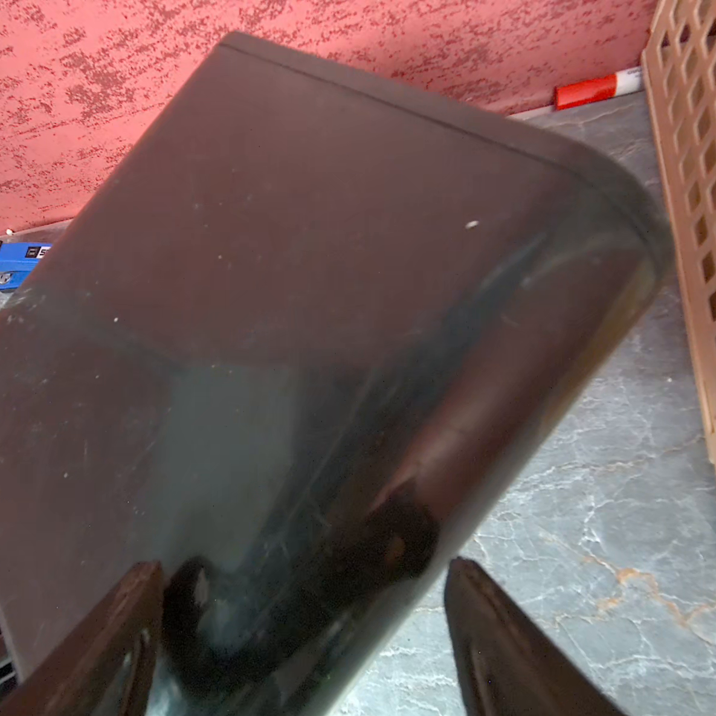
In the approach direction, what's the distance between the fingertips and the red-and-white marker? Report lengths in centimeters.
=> 28.5 centimetres
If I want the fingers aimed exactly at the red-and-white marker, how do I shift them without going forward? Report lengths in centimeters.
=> 22.9 centimetres to the right; 12.0 centimetres up
